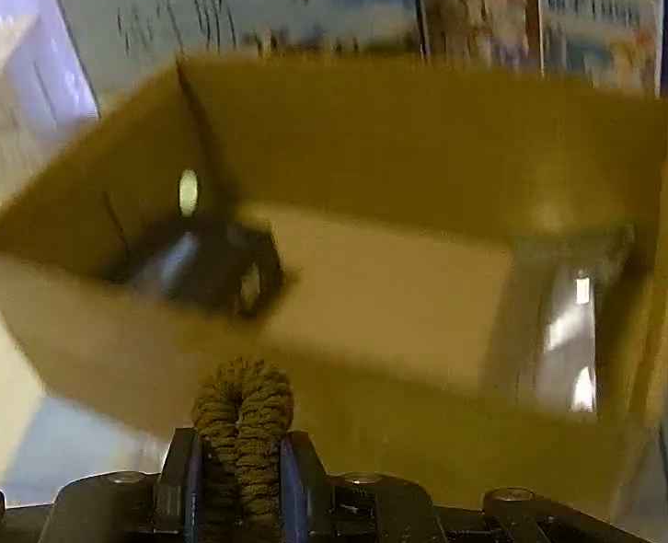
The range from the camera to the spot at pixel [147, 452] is 368 millimeters.
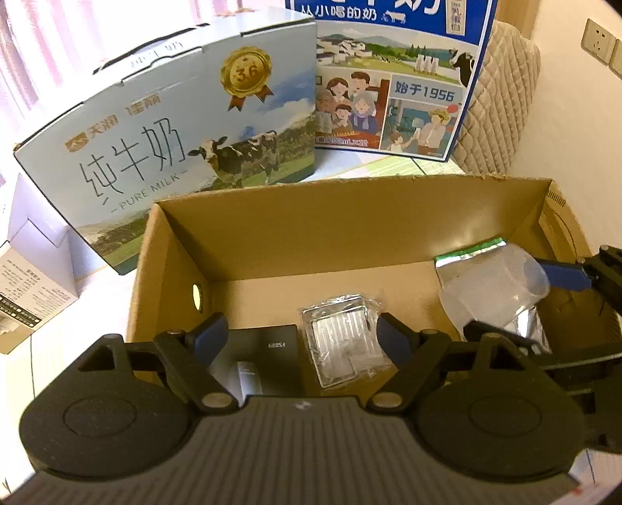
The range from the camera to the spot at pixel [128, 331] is 132 millimeters.
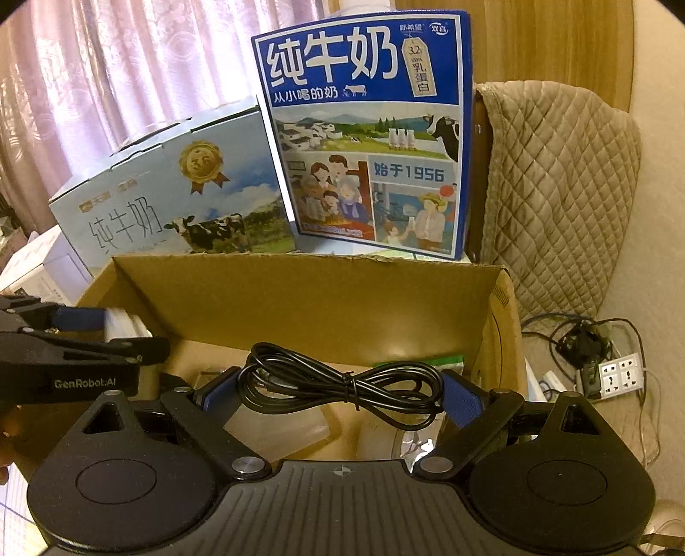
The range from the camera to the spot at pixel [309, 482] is 52 millimeters.
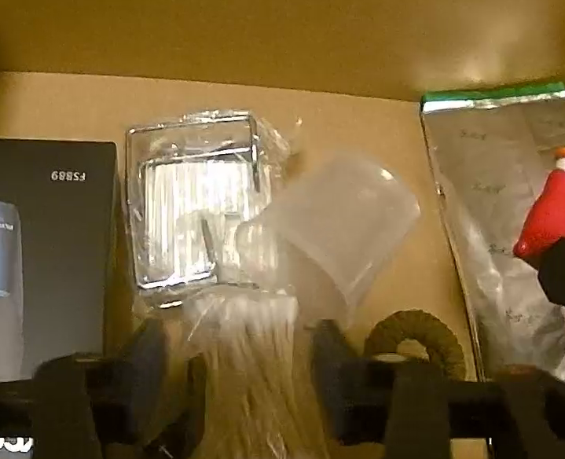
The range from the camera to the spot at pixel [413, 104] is 306 millimeters.
